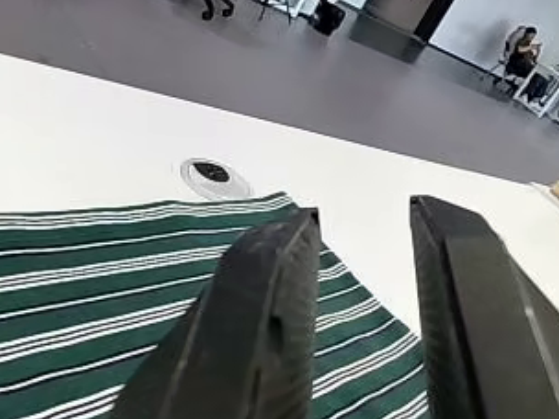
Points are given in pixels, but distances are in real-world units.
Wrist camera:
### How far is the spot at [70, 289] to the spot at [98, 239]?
4.6 centimeters.

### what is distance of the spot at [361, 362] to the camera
34.6 centimeters.

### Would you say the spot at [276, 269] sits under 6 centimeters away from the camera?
No.

